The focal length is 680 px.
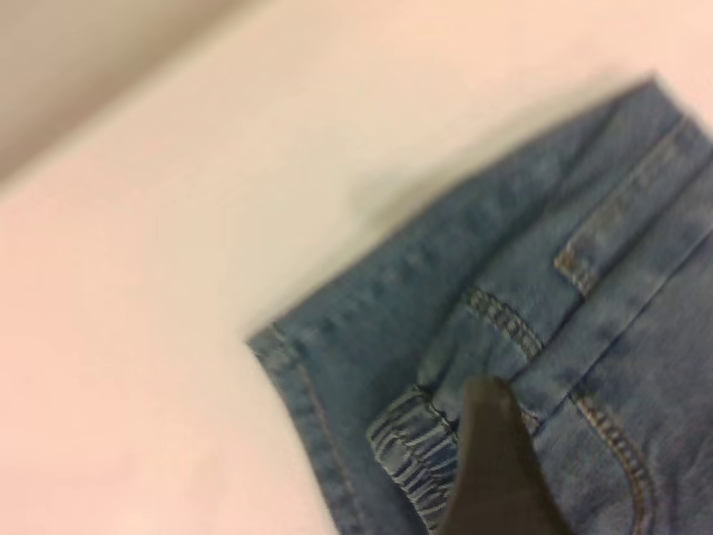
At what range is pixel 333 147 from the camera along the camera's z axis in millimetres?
407

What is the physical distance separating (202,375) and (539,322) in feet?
0.66

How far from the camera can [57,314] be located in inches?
16.62

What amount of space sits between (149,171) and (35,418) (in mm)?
168

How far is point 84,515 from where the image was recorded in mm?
422

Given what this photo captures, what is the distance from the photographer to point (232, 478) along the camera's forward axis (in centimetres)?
41.5

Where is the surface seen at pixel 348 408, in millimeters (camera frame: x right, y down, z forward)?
(-9, 78, 398)

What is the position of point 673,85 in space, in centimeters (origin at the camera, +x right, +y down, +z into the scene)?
(17.6, -10.9, 39.3)

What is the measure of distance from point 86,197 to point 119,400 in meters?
0.13

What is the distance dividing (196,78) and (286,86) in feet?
0.18

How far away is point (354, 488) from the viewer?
1.318ft

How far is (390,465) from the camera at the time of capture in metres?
0.39

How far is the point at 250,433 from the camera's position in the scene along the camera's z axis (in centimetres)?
41.4

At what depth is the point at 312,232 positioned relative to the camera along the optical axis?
409 mm

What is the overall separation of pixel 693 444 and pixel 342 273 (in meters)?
0.20

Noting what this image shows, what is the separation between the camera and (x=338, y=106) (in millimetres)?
406

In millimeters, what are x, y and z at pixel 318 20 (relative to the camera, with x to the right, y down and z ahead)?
(-27, -151, 406)

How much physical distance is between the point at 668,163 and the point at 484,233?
98mm
